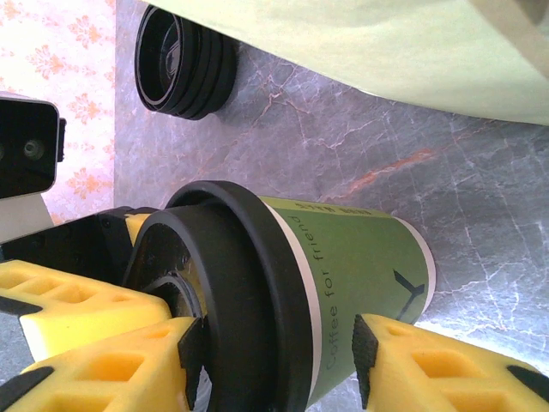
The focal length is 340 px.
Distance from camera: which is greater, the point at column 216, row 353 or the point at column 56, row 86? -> The point at column 56, row 86
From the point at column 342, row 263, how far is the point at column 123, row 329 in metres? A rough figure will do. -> 0.07 metres
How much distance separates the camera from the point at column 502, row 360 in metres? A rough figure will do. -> 0.07 metres
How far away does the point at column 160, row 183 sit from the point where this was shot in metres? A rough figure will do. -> 0.43 metres
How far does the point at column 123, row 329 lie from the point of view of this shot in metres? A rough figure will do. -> 0.10 metres
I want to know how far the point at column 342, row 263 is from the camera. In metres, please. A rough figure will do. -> 0.11 metres
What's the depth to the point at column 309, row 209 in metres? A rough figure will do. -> 0.12 metres
